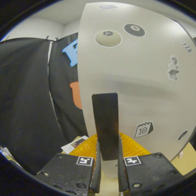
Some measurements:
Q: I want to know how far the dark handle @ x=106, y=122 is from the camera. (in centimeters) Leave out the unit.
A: 10.7
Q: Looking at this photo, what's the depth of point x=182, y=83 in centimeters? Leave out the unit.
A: 12.3
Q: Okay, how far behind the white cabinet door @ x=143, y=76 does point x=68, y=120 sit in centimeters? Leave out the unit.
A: 69.8
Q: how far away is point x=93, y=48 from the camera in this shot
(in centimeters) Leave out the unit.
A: 12.8
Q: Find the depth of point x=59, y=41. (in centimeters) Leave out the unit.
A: 74.8
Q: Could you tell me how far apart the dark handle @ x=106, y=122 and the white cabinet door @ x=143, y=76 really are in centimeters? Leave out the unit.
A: 10.5
